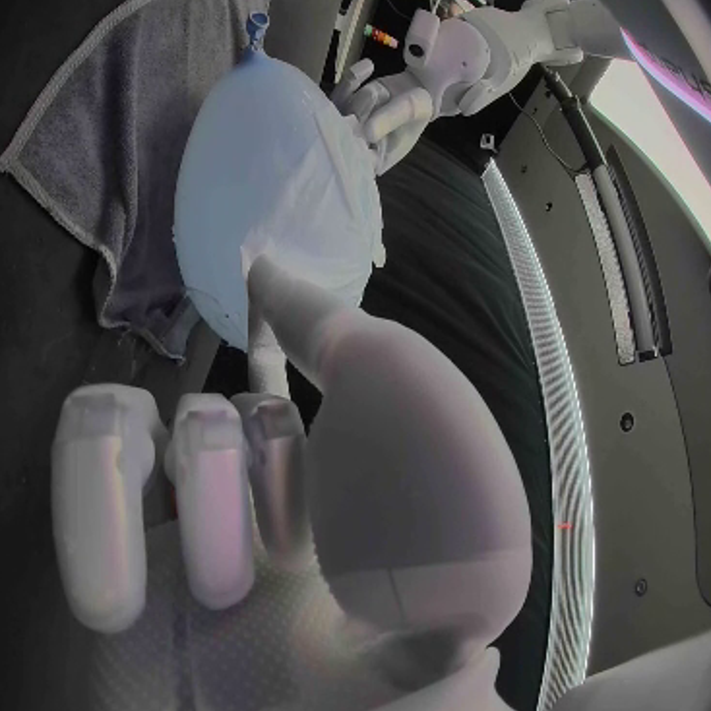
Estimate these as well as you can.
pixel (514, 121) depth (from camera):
186.5 cm
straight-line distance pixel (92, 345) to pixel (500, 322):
168.4 cm
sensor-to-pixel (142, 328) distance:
16.3 cm
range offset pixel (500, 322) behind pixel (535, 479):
25.5 cm
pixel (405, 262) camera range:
118.9 cm
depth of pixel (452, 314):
122.9 cm
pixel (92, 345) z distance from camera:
11.6 cm
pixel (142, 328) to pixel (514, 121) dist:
296.1 cm
